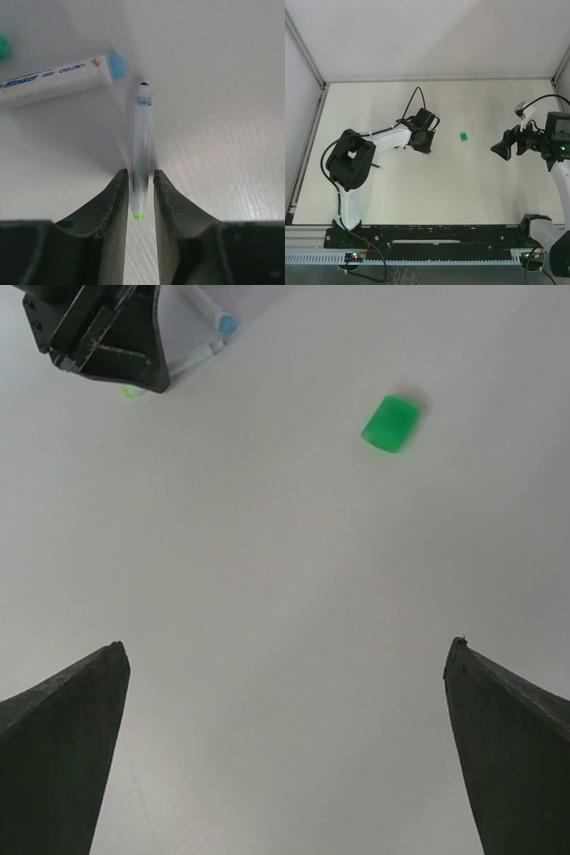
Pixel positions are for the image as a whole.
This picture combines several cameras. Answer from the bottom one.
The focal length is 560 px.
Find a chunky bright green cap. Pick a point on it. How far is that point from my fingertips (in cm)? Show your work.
Where the fingertips would meet: at (285, 658), depth ≈ 14.9 cm
Chunky bright green cap: at (389, 422), depth ≈ 35.0 cm
Ahead = object depth - fingertip depth = 35.0 - 14.9 = 20.1 cm
Right of the fingertips ≈ 6.3 cm
Down from the fingertips ≈ -12.5 cm
Distance = √(ahead² + right² + down²) = √(20.1² + 6.3² + (-12.5)²) = 24.5 cm
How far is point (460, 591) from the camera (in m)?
0.33
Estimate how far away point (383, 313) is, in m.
0.38
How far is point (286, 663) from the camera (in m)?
0.34
